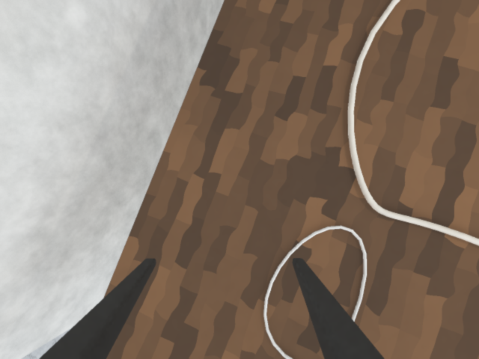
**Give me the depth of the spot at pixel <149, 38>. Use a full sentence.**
The range from the camera to the spot at pixel <149, 38> is 55.8 centimetres.

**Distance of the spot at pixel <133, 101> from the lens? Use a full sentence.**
The z-distance from the camera to the spot at pixel <133, 101> is 57.8 centimetres.

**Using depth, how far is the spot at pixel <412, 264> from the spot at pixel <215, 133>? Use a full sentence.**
The distance from the spot at pixel <412, 264> to the spot at pixel <215, 133> is 26.1 centimetres.

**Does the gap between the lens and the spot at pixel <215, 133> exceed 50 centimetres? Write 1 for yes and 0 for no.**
0

